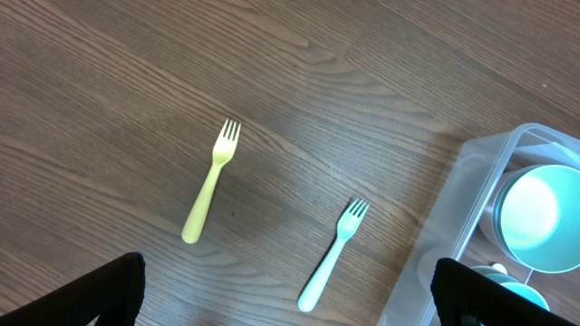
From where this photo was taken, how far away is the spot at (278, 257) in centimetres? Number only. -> 37.4
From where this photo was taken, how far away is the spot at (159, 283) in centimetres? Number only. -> 36.7
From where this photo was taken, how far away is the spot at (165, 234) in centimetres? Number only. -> 36.6
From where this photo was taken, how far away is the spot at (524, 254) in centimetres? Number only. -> 35.1
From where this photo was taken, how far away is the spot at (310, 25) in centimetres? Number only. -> 37.0
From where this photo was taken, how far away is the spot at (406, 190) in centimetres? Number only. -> 38.0
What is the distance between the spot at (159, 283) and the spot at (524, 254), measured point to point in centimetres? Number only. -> 44.9
